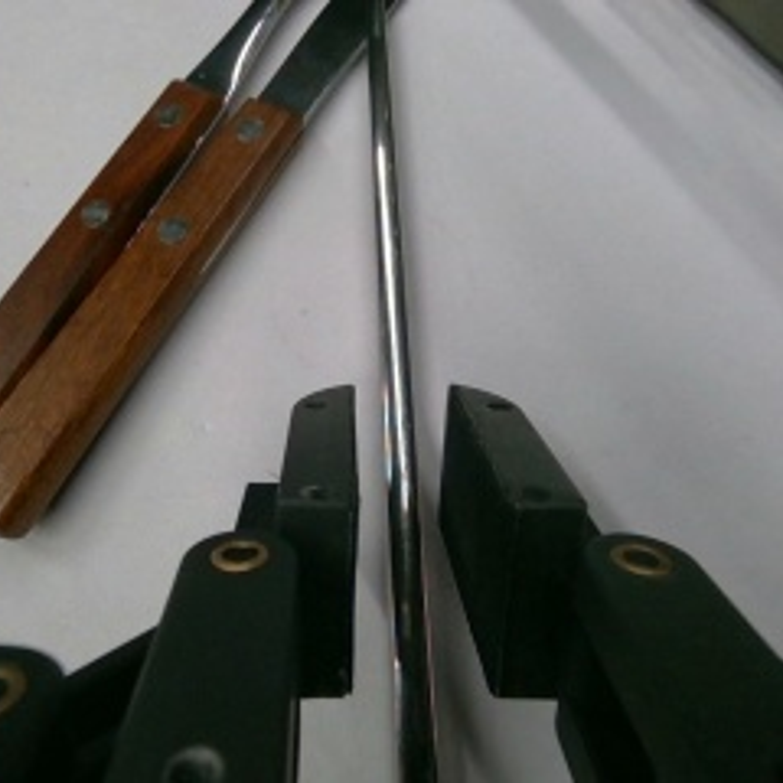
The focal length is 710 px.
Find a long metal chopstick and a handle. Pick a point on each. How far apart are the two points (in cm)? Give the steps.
Long metal chopstick: at (399, 419), depth: about 10.7 cm
Handle: at (14, 464), depth: about 11.7 cm
Difference across the image: about 6.3 cm
Depth difference = 11.7 - 10.7 = 1.0 cm
Straight-line distance = sqrt(difference across the image^2 + depth difference^2) = sqrt(6.3^2 + 1.0^2) = 6.4 cm
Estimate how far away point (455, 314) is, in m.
0.131
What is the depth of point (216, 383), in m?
0.132
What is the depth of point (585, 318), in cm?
12.8
